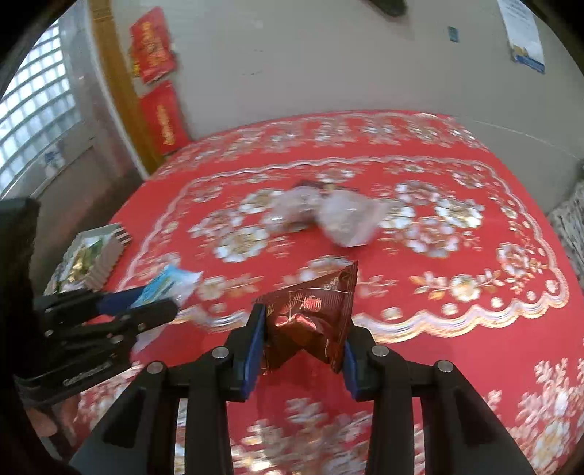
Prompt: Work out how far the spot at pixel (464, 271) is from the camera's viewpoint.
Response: The depth is 0.164 m.

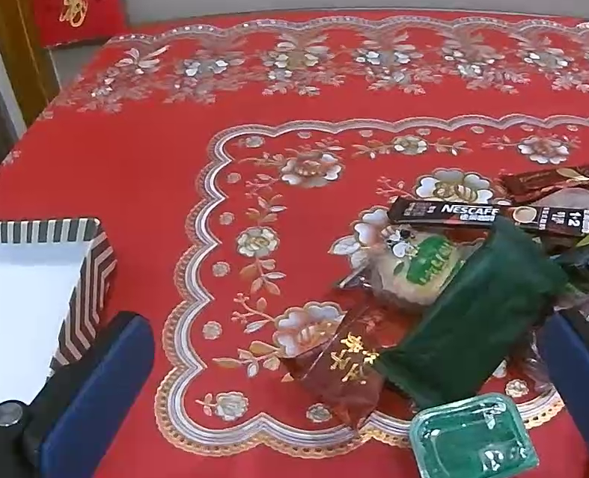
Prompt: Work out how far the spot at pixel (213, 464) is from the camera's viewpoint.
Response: The depth is 0.202 m.

